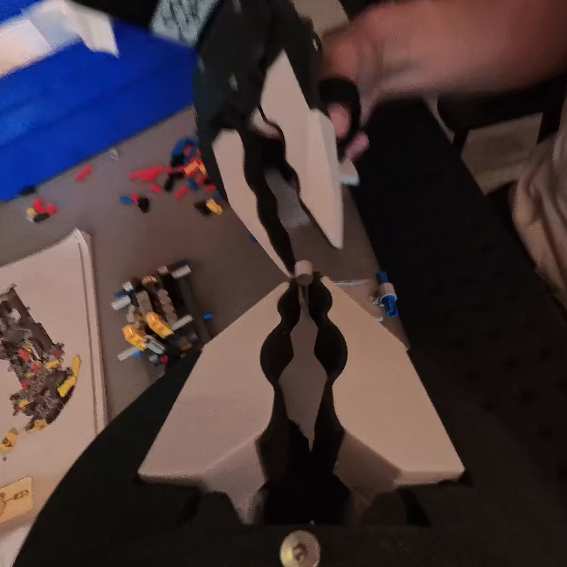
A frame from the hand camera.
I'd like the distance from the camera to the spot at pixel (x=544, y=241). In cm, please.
28.3 cm

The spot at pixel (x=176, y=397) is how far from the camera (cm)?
8.0 cm

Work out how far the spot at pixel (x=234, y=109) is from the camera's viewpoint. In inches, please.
8.5 in

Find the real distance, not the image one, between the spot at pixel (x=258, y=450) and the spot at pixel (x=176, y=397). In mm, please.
26 mm

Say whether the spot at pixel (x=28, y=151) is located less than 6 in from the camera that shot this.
No

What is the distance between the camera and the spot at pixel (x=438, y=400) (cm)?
7.5 cm

